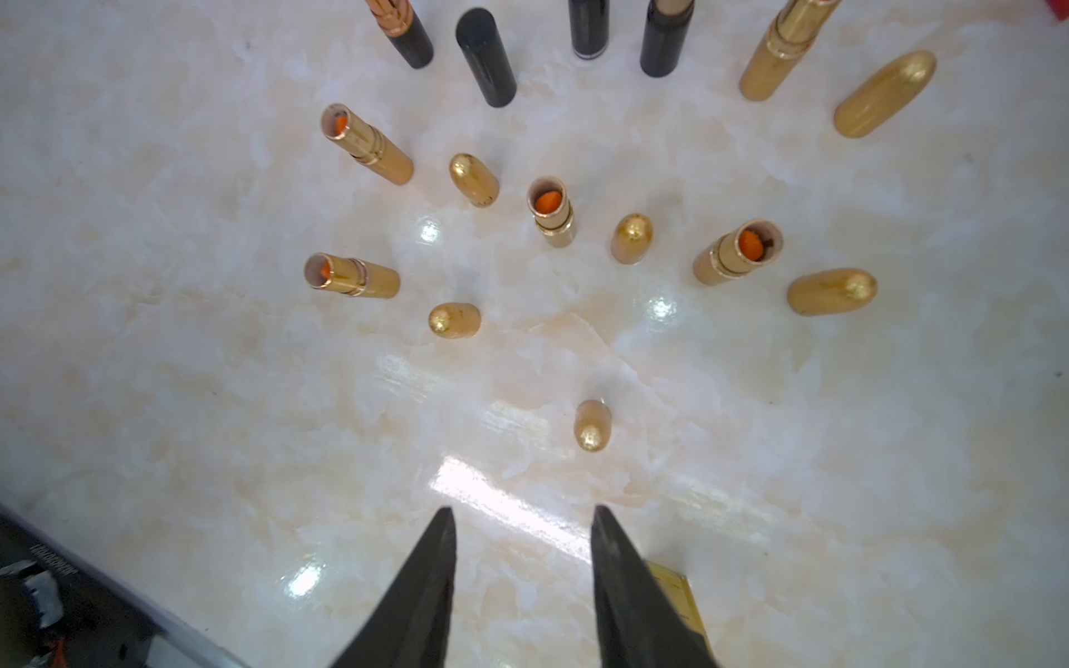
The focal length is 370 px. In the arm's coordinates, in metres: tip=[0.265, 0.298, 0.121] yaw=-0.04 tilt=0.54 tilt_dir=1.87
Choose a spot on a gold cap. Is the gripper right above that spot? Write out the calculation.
Gold cap: at (593, 426)
Going straight down, the gripper lands at: (563, 431)
Error right in the image ≈ 0.016 m
Error up in the image ≈ 0.010 m
Image right, in the arm's axes = (cos(yaw), sin(yaw)) = (cos(-0.04), sin(-0.04)) = (0.999, -0.040)
Image up, in the arm's axes = (-sin(yaw), cos(yaw)) = (0.040, 0.999)
Move = error right × image right + error up × image up = 0.016 × (0.999, -0.040) + 0.010 × (0.040, 0.999) = (0.016, 0.009) m
New position = tip + move = (0.265, 0.298) + (0.016, 0.009) = (0.281, 0.307) m
Distance to move = √(0.016² + 0.009²) = 0.018 m
Lined up (within 0.02 m)? 0.018 < 0.02, so yes
